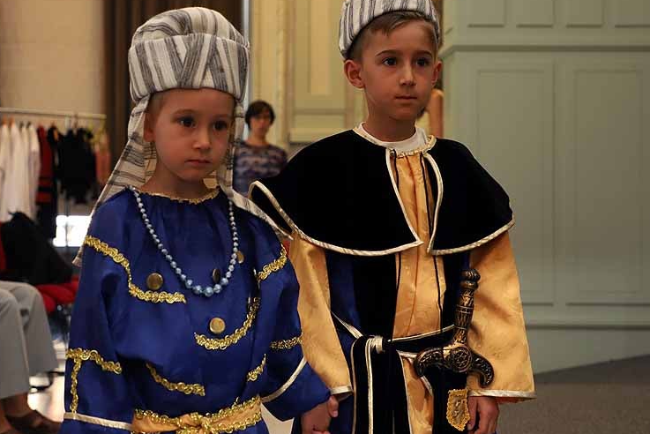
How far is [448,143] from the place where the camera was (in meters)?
1.83

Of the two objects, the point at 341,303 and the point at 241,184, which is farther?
the point at 241,184

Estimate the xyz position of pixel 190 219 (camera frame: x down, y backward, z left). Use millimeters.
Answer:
(3, -1482, 202)

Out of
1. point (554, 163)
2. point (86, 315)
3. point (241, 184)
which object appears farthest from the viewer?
point (241, 184)

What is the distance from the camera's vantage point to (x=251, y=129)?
6.65 meters

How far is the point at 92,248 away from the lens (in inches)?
55.0

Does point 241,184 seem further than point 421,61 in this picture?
Yes

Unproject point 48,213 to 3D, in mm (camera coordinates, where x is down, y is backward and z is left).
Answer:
(-22, -7349, 2066)

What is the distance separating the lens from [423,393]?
5.55 feet

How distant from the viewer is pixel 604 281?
476 cm

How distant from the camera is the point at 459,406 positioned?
1.68 m

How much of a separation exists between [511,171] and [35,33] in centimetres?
503

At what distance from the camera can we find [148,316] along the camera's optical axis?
54.8 inches

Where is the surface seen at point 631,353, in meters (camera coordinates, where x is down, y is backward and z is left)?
(0.65, -4.79, -1.45)

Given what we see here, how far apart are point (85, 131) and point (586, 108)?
4.16 m

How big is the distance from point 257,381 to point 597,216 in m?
3.57

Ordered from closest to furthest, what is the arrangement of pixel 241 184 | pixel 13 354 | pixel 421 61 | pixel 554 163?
pixel 421 61 < pixel 13 354 < pixel 554 163 < pixel 241 184

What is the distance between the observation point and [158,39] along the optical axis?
4.73 feet

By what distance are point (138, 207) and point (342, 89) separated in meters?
6.14

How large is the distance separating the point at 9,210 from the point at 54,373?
2393 millimetres

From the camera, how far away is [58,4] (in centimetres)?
828

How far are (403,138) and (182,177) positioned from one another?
1.62 feet

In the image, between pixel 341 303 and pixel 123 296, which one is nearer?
pixel 123 296
